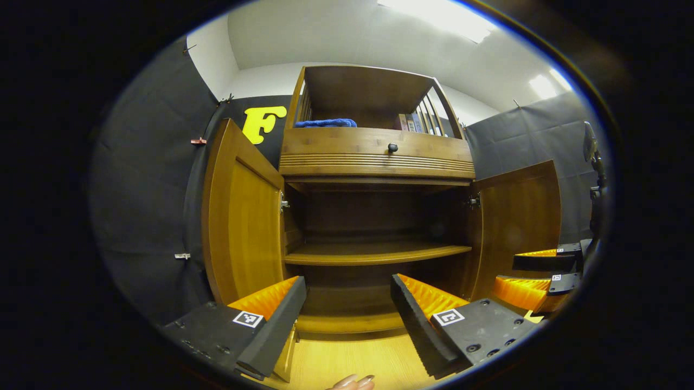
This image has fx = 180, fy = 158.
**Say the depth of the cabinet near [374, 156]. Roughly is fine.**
415 millimetres

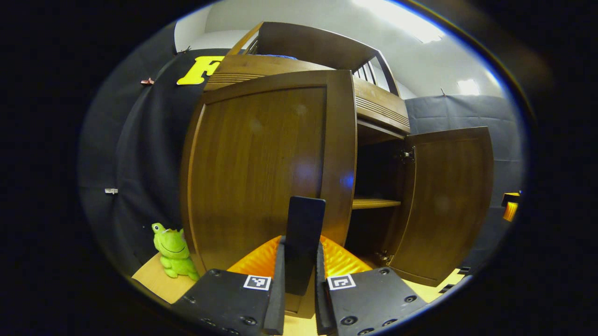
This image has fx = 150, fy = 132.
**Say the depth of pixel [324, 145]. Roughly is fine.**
152 millimetres

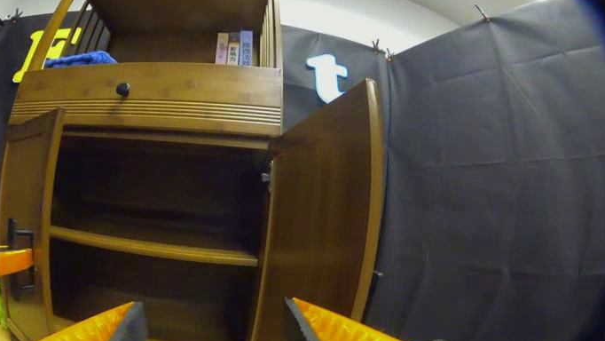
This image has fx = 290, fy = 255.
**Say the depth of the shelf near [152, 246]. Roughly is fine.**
443 millimetres

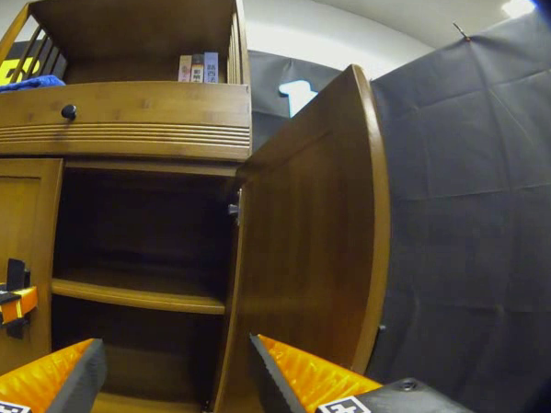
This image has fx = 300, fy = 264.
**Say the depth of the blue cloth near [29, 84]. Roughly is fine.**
382 millimetres

